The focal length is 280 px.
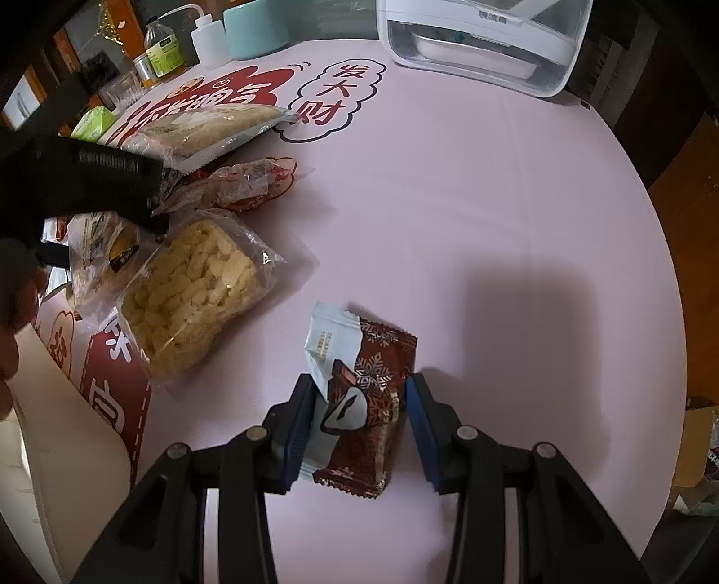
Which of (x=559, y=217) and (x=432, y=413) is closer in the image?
(x=432, y=413)

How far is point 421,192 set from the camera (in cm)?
16.4

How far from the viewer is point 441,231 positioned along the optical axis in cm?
15.4

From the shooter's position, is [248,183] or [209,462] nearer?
[209,462]

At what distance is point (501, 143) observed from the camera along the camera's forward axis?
0.184m

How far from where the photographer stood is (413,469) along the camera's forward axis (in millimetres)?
113

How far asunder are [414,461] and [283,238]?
5.57 inches

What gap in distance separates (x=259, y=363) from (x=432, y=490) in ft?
0.353

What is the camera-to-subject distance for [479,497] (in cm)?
4.9

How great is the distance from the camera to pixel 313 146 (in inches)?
7.30

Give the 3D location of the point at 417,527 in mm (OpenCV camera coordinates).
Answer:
(28, 107, 102)

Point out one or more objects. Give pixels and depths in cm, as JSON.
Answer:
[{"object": "cloud-shaped bubble", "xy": [337, 101], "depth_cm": 21.0}, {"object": "bench", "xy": [472, 202], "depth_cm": 16.1}]

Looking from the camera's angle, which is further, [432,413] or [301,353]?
[301,353]

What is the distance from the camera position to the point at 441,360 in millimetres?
130

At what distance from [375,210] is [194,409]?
0.158m

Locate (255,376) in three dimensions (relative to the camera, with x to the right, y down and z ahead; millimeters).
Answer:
(-53, 34, 130)

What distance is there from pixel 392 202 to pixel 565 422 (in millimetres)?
169

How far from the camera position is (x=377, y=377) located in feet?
0.375
